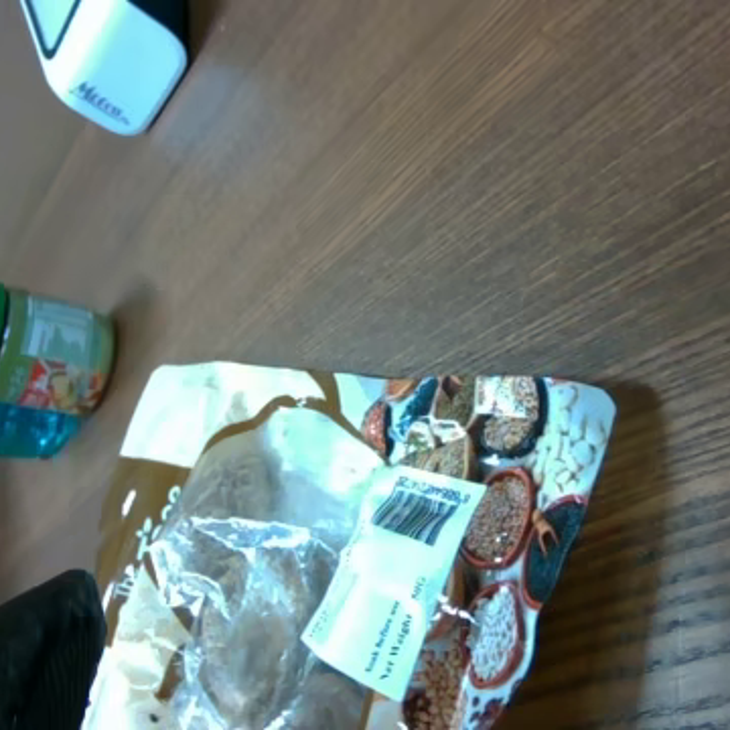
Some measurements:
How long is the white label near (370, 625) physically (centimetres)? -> 4.8 centimetres
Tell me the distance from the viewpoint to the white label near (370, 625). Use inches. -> 5.7 inches
